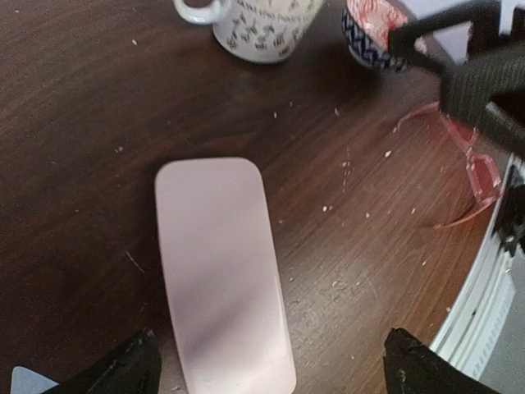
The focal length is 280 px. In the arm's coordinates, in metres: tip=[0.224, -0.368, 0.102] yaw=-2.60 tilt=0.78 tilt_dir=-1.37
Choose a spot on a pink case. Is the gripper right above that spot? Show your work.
Pink case: pixel (220, 263)
Where the gripper would land: (238, 327)
Error right in the image ≈ -0.011 m
Error up in the image ≈ 0.037 m
Image right, in the arm's axes = (cos(yaw), sin(yaw)) = (cos(-2.60), sin(-2.60)) = (-0.857, -0.516)
Image up, in the arm's axes = (-sin(yaw), cos(yaw)) = (0.516, -0.857)
Move = error right × image right + error up × image up = -0.011 × (-0.857, -0.516) + 0.037 × (0.516, -0.857) = (0.029, -0.026) m
Goal = tip + move = (0.224, -0.368) + (0.029, -0.026) = (0.253, -0.394) m
Distance to move = √(0.029² + (-0.026)²) = 0.039 m
Lined up (within 0.02 m)? 0.039 ≥ 0.02, so no
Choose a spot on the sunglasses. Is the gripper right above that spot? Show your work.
Sunglasses: pixel (480, 172)
Where the gripper would land: (238, 327)
Error right in the image ≈ 0.319 m
Error up in the image ≈ 0.154 m
Image right, in the arm's axes = (cos(yaw), sin(yaw)) = (cos(-2.60), sin(-2.60)) = (-0.857, -0.516)
Image up, in the arm's axes = (-sin(yaw), cos(yaw)) = (0.516, -0.857)
Move = error right × image right + error up × image up = 0.319 × (-0.857, -0.516) + 0.154 × (0.516, -0.857) = (-0.194, -0.297) m
Goal = tip + move = (0.224, -0.368) + (-0.194, -0.297) = (0.030, -0.665) m
Distance to move = √((-0.194)² + (-0.297)²) = 0.355 m
Lined up (within 0.02 m)? 0.355 ≥ 0.02, so no
